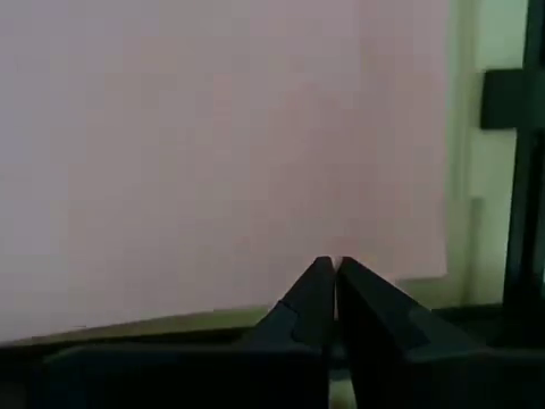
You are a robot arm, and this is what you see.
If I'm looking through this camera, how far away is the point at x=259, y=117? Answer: The depth at the point at x=259, y=117 is 0.155 m.
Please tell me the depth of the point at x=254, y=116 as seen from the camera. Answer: From the look of it, the point at x=254, y=116 is 0.155 m from the camera.
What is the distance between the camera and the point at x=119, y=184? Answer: In camera coordinates, the point at x=119, y=184 has a depth of 0.157 m.
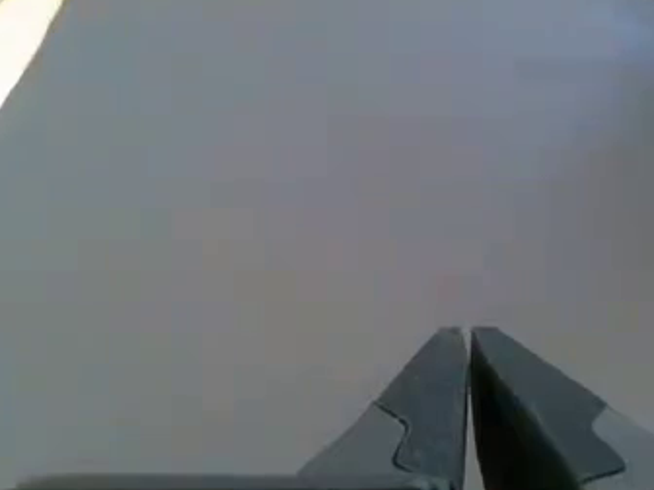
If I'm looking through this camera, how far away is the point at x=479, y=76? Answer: The depth at the point at x=479, y=76 is 0.202 m.
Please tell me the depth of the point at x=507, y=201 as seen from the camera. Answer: From the look of it, the point at x=507, y=201 is 0.179 m from the camera.
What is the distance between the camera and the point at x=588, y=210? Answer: In camera coordinates, the point at x=588, y=210 has a depth of 0.178 m.
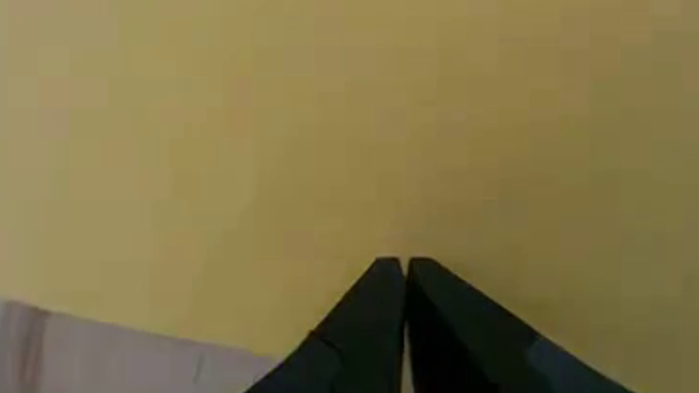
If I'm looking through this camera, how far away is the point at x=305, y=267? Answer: The depth at the point at x=305, y=267 is 0.115 m.
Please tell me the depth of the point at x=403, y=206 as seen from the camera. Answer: From the look of it, the point at x=403, y=206 is 0.109 m from the camera.
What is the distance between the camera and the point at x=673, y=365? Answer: In camera coordinates, the point at x=673, y=365 has a depth of 0.093 m.
